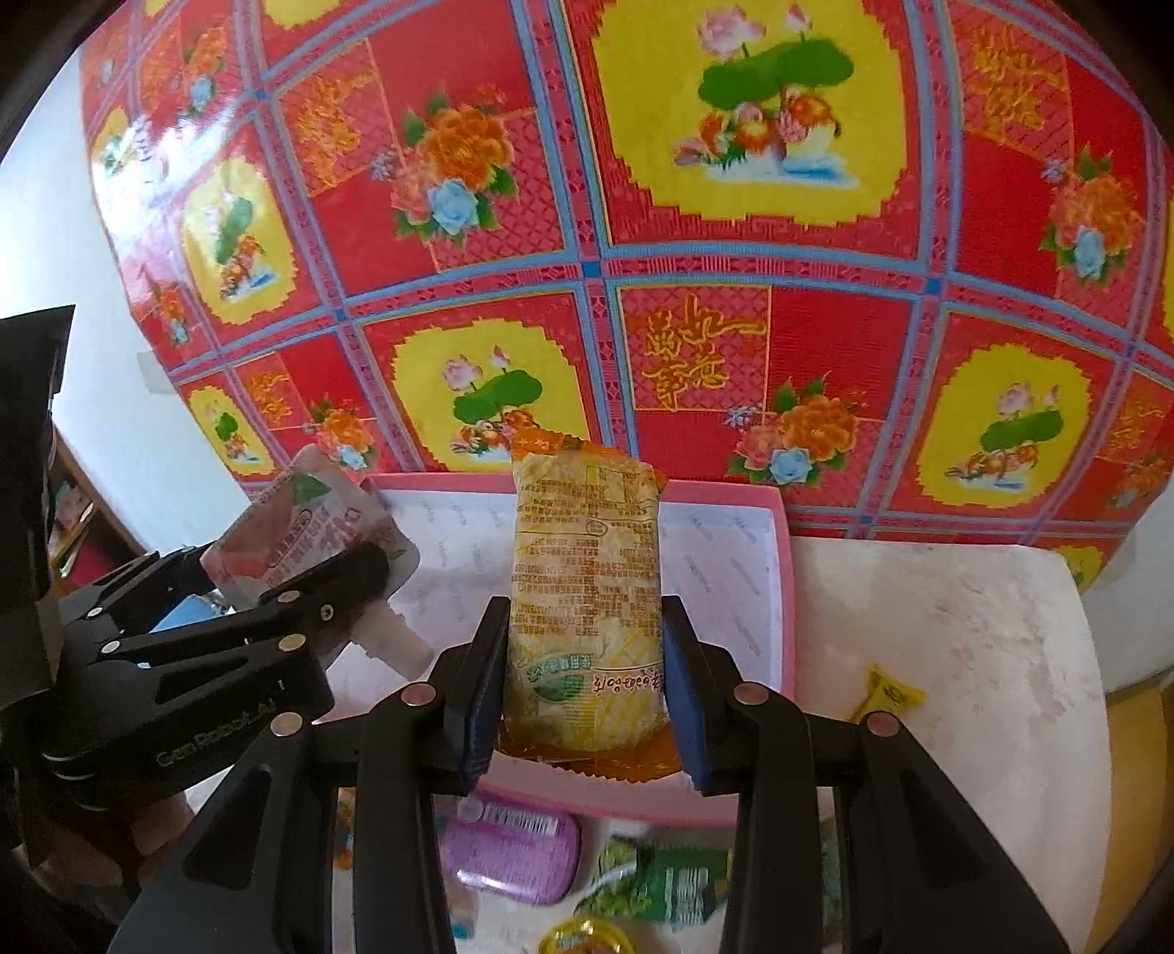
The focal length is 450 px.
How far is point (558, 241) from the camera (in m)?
0.17
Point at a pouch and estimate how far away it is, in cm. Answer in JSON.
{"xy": [309, 529], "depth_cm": 15.0}
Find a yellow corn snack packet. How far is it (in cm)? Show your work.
Position in the image: (584, 588)
Endpoints: (512, 602), (661, 606)
Span in the image = sqrt((661 - 512)^2 + (606 - 602)^2) = 149 px
Actual span: about 3.6 cm
Depth = focal length * actual span / span in the image = 450 * 3.6 / 149 = 10.9 cm
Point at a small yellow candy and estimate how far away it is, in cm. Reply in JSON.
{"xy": [888, 690], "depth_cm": 15.3}
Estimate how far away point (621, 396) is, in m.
0.21
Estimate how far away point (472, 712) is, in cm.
7.1
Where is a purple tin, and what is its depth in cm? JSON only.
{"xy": [514, 845], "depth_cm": 13.7}
